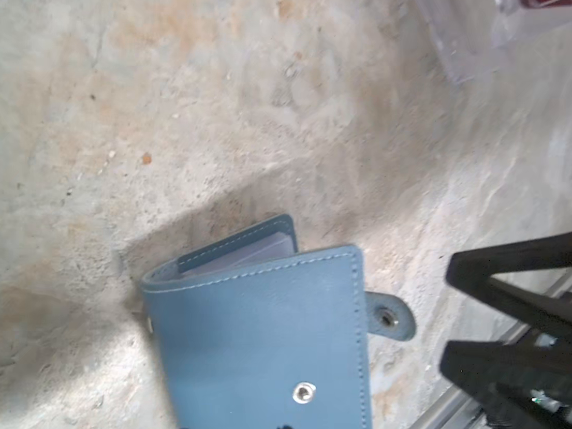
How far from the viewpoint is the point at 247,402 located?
0.12 meters

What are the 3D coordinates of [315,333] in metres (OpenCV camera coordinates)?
(0.010, 0.041, 0.126)

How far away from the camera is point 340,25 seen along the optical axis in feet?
0.60

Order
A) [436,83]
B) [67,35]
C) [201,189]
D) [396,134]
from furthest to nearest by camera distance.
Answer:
[436,83]
[396,134]
[201,189]
[67,35]

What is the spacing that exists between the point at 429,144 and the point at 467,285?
0.368 feet

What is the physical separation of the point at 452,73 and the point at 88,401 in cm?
26.9

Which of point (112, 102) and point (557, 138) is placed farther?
point (557, 138)

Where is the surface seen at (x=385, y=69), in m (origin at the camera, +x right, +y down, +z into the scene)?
(0.052, -0.073, 0.208)

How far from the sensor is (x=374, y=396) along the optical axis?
23.0 centimetres

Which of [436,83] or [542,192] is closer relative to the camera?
[436,83]

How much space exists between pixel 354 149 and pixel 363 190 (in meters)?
0.02

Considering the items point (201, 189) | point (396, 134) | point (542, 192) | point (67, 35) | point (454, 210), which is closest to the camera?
point (67, 35)

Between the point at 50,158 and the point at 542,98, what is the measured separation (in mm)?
397

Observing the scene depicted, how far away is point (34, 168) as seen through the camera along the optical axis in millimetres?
98

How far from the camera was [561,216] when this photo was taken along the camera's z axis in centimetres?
42.6

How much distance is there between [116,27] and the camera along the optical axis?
11.3 centimetres

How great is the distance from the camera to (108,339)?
0.375 feet

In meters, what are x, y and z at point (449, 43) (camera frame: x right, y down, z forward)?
(0.098, -0.098, 0.245)

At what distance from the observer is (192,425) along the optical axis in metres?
0.12

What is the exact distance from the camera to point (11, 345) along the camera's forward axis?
0.310 feet

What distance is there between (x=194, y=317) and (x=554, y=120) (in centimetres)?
40.2

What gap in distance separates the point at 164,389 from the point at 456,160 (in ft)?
0.78

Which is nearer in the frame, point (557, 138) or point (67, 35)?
point (67, 35)
